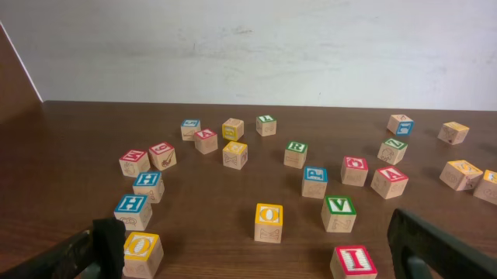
<question>Do we move right or left to line up with the block located at (268, 232)?
(A) left
(B) right</question>
<answer>(B)</answer>
<question>How far must the jaws travel forward to reach the level of the block located at (268, 232)?
(A) 36 millimetres
(B) 136 millimetres
(C) 69 millimetres</question>
<answer>(B)</answer>
<question>Camera frame question: should the TCP go up or down to point at the block located at (268, 232)?
(A) down
(B) up</question>
<answer>(A)</answer>
